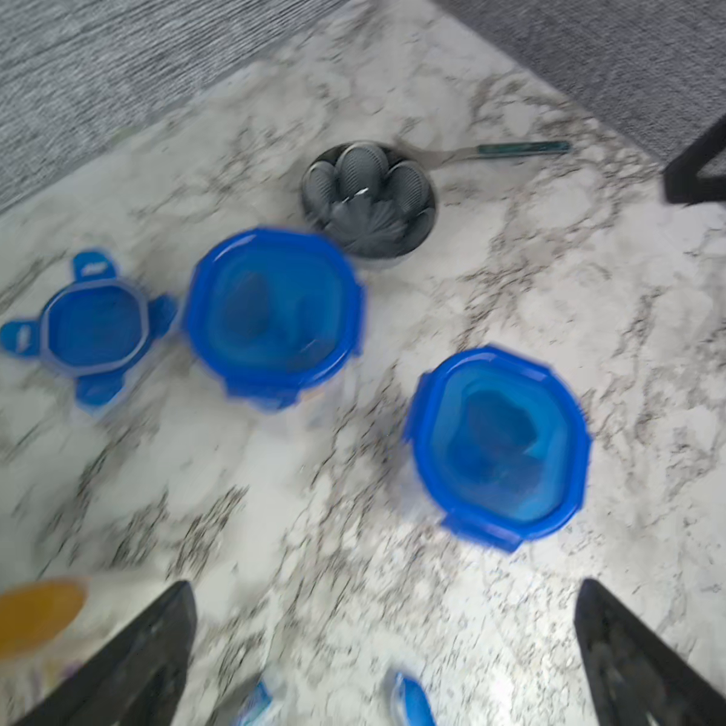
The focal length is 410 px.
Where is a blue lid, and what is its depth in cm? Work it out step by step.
Pixel: (498, 437)
Opposite edges: (424, 482), (578, 406)
Size in the image = √((578 − 424)² + (482 − 406)²) = 172 px
Real size ≈ 7.8 cm
Depth = focal length × real size ÷ size in the image = 410 × 7.8 ÷ 172 = 18.6 cm
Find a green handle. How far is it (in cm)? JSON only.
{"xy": [535, 147], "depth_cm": 44.3}
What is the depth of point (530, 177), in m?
0.43
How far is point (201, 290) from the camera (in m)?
0.19
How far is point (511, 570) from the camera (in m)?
0.30
